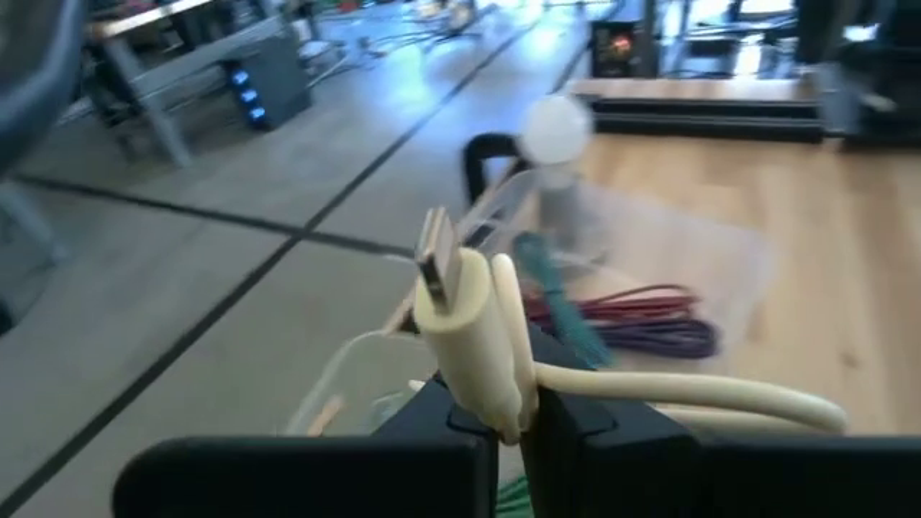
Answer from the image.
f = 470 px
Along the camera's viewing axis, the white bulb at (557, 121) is 36.7 centimeters out.
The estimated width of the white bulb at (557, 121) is 5.5 centimeters.
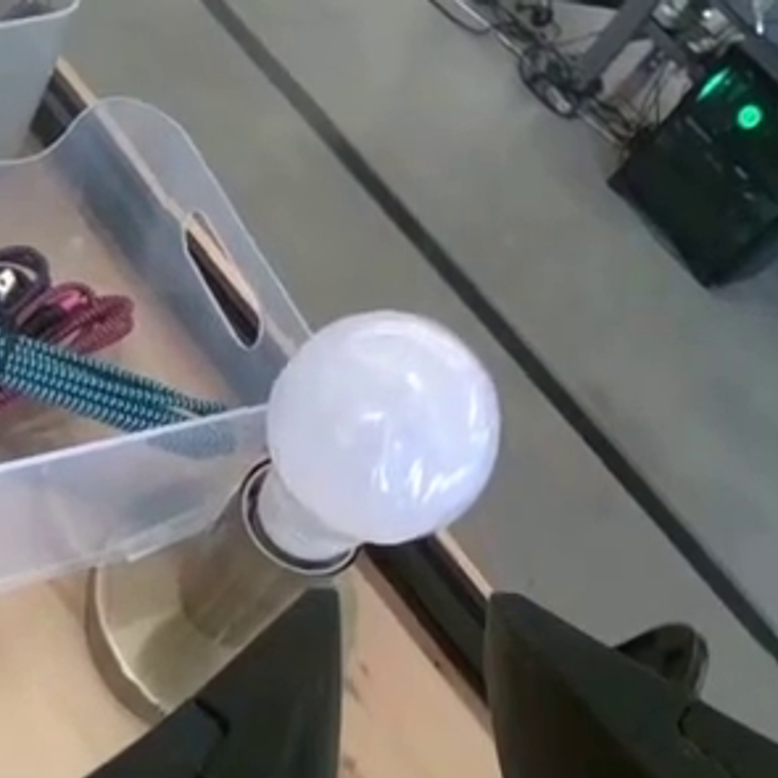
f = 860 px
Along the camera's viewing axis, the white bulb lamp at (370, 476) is 20.2 centimeters out.
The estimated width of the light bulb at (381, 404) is 5.6 centimeters.
